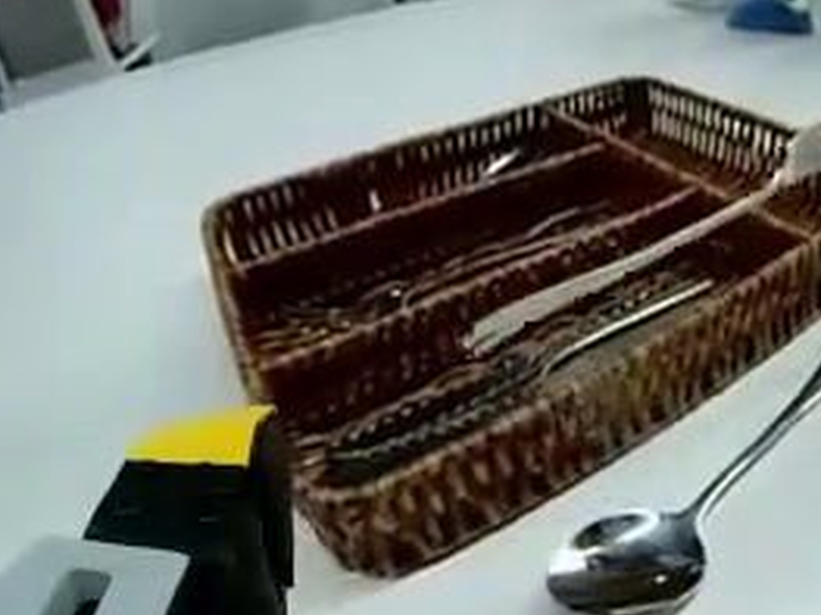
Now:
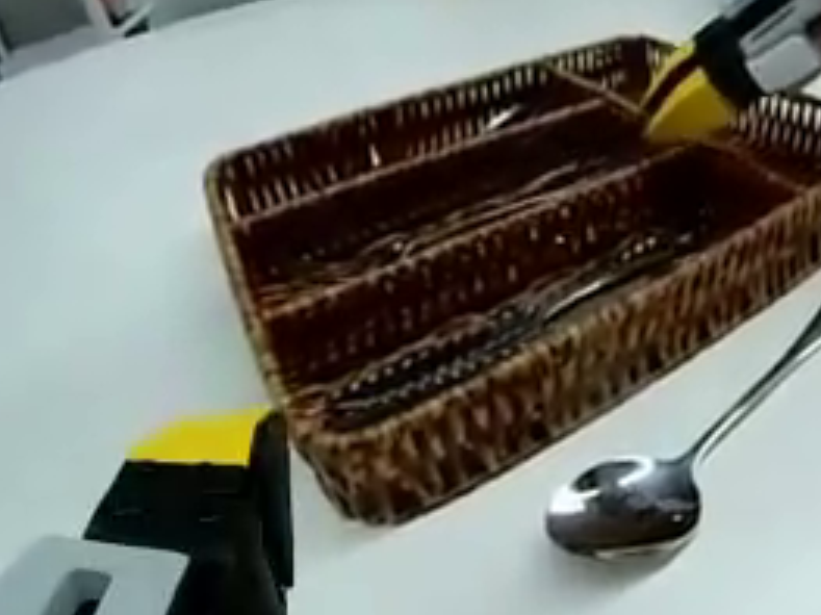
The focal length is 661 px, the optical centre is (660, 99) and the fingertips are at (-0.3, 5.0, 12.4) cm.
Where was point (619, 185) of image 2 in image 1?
[621, 232]
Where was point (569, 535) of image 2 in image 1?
[571, 593]
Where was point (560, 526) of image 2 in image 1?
[562, 583]
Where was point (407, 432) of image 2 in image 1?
[405, 488]
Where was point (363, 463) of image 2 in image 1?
[361, 517]
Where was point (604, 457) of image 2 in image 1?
[606, 511]
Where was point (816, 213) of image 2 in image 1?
out of view
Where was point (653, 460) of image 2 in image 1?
[657, 513]
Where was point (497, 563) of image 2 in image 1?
out of view
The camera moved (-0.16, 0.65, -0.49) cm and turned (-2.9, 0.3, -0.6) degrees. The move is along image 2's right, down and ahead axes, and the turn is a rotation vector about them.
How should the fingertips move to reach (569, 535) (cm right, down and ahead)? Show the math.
Same point in image 1: (571, 593)
Lens distortion: too large to triangulate
Depth ≈ 17.2 cm
Right of the camera ≈ -2.8 cm
Down from the camera ≈ 13.6 cm
From the fingertips = (right, down, depth) − fingertips = (-2.8, 13.6, 17.2) − (-0.3, 5.0, 12.4) = (-2.5, 8.6, 4.8) cm
Would the fingertips close on that exact spot? no
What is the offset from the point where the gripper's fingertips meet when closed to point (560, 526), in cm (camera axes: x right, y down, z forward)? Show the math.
Same point in image 1: (562, 583)
Lens distortion: too large to triangulate
Depth ≈ 17.5 cm
Right of the camera ≈ -3.1 cm
Down from the camera ≈ 13.4 cm
From the fingertips = (right, down, depth) − fingertips = (-3.1, 13.4, 17.5) − (-0.3, 5.0, 12.4) = (-2.8, 8.4, 5.1) cm
Would the fingertips close on that exact spot? no
